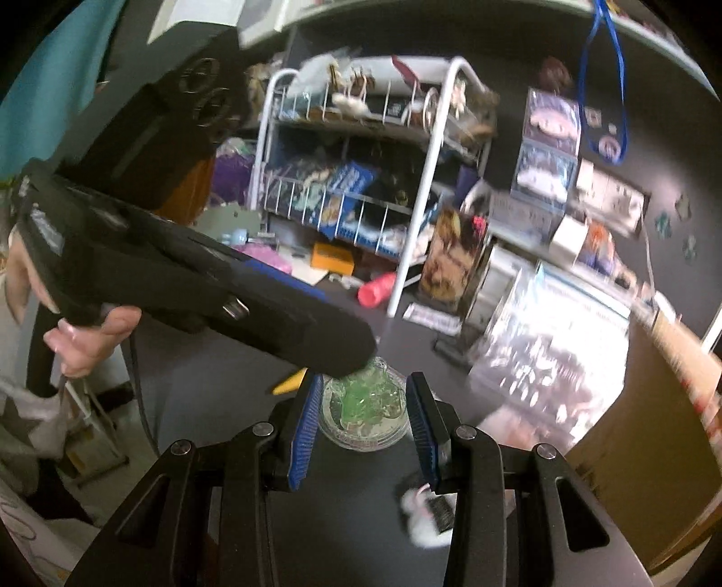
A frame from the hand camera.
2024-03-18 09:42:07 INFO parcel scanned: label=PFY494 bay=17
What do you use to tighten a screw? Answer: A screwdriver
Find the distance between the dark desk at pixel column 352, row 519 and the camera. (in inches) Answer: 5.8 inches.
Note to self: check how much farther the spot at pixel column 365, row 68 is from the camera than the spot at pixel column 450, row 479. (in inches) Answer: 8.8 inches.
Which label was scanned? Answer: PFY494
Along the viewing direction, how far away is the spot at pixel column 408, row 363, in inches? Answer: 11.9 inches.
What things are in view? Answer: A dark desk holds a white wire rack full of small items, a round clear container with something green in it, a brown cardboard box and clear plastic packaging, with black gripper parts in front.
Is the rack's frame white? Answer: Yes, the rack's frame is white.
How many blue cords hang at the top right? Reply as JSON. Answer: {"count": 1}
